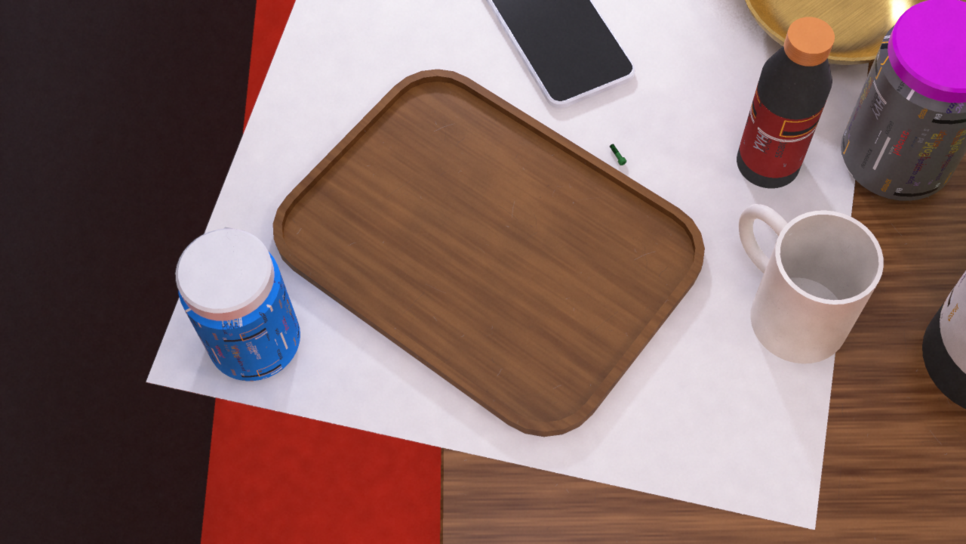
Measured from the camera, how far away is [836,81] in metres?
0.958

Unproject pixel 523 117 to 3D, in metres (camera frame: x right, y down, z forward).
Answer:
(0.031, -0.118, 0.936)

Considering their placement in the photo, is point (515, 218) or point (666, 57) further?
point (666, 57)

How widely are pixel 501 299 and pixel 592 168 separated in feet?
0.423

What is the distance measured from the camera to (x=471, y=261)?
0.887 m

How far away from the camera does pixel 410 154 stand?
0.931 meters

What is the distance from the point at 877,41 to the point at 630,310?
0.310m

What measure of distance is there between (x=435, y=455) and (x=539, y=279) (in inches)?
31.93

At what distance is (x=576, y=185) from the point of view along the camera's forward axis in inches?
36.02

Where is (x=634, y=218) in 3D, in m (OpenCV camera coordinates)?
(0.111, -0.039, 0.901)

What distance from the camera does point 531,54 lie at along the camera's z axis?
0.966 meters

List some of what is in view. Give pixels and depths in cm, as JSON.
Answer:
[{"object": "bolt", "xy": [618, 155], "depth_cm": 92.4}, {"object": "tray", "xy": [490, 249], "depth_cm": 89.1}]

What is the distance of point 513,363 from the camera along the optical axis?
849 millimetres

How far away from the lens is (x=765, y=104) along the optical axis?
83.8 centimetres

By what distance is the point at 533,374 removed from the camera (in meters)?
0.845

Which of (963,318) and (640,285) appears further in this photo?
(640,285)

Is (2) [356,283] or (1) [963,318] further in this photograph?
(2) [356,283]

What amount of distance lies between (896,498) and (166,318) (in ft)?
3.019
